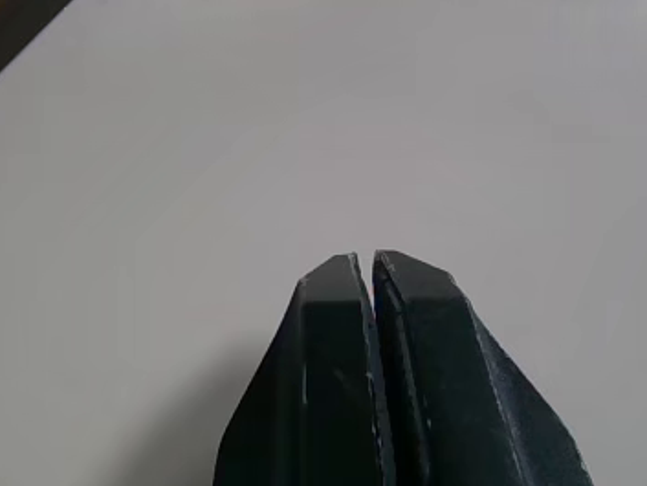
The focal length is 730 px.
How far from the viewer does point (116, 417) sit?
11.4 cm

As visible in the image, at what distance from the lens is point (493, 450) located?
0.206 feet

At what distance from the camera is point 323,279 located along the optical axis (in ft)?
0.279

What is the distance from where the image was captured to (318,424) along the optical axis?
2.53 inches

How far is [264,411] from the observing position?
0.068 metres

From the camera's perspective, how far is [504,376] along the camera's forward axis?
7.1cm

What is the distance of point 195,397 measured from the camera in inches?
4.66

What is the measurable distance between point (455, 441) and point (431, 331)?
0.014 m

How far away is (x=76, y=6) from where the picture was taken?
209 millimetres

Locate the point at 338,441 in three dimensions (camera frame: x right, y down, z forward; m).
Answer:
(0.001, 0.017, 0.063)

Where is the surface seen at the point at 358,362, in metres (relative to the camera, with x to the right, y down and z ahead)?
(0.003, 0.012, 0.070)

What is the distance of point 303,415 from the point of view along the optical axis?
0.214ft

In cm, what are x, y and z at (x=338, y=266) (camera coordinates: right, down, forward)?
(0.2, 0.3, 9.0)
